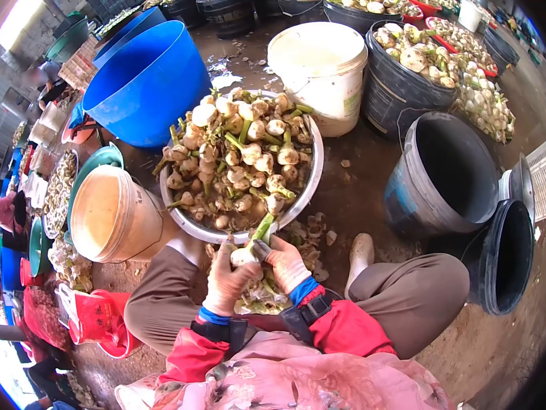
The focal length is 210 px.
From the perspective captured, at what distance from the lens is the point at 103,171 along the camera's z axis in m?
0.517

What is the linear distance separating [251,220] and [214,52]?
4.883ft

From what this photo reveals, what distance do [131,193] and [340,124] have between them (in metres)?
0.730

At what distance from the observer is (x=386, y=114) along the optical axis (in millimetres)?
634

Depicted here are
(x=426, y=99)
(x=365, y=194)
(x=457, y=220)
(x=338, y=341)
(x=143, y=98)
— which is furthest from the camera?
(x=365, y=194)

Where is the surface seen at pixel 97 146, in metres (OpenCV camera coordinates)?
(-1.447, -0.480, 1.227)

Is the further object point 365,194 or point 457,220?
point 365,194

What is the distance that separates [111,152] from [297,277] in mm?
1082

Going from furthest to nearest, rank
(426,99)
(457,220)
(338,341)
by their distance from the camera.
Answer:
(426,99)
(457,220)
(338,341)

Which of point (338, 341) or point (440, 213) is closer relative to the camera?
point (338, 341)

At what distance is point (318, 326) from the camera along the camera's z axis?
1.019 ft

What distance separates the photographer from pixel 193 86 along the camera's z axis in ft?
2.209

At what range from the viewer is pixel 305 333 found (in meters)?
0.321

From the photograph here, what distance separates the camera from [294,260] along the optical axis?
37.7 cm

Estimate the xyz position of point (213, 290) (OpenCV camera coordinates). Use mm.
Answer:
(-107, 157, 350)

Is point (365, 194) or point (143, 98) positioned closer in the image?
point (143, 98)

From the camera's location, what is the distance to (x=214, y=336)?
12.44 inches

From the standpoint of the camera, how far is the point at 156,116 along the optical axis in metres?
0.665

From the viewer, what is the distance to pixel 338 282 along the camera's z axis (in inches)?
26.14

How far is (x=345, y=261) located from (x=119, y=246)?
2.336ft

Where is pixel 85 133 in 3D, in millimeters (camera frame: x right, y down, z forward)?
(-1484, -561, 1086)

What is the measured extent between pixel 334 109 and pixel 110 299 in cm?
100.2

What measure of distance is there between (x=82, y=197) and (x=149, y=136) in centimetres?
39.3
